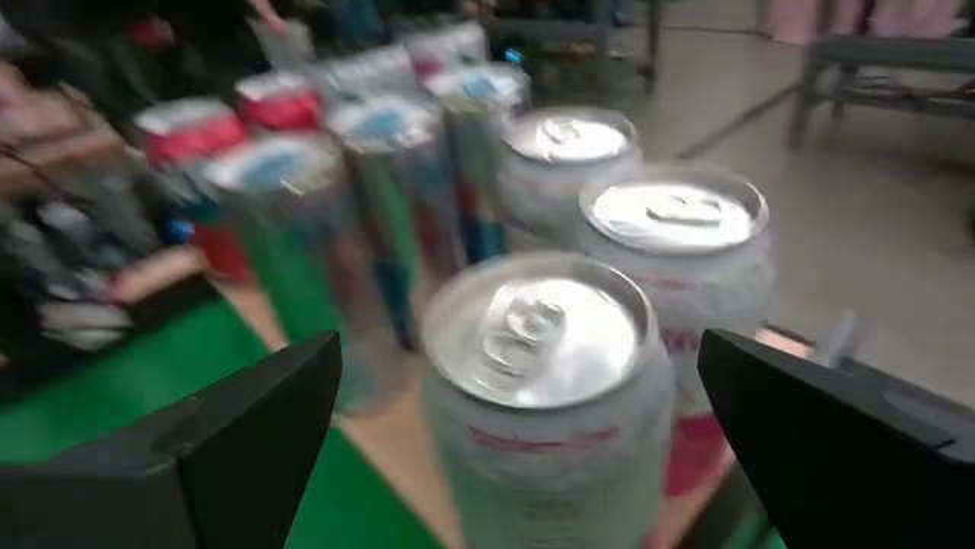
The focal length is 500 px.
### Which side of the pink-labelled can @ (x=675, y=221), right or left in the camera view, faces away from the silver-and-red beverage can @ (x=191, y=128)?
right

### If someone wants to set a spoon beside the silver-and-red beverage can @ (x=191, y=128) on the same side as the gripper, which side, right or left, in the camera's view should they use?
right

### Scanning the gripper left-to-right across the camera view, does it line up with the pink-labelled can @ (x=675, y=221) after or before crossing where it is now?
after

### If this were one lens of a stereo pair, which would show the larger disparity between left and right images: the silver-and-blue beverage can @ (x=482, y=92) or the pink-labelled can @ (x=675, y=221)?
the pink-labelled can

